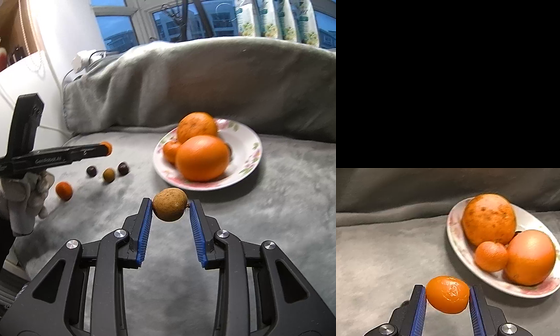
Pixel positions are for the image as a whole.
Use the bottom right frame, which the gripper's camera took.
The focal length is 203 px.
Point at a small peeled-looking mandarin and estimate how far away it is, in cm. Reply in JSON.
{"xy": [448, 295], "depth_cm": 11.4}
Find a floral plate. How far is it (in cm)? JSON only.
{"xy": [531, 290], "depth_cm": 21.3}
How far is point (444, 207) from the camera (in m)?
0.303
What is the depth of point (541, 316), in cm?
21.5
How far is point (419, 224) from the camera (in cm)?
27.1
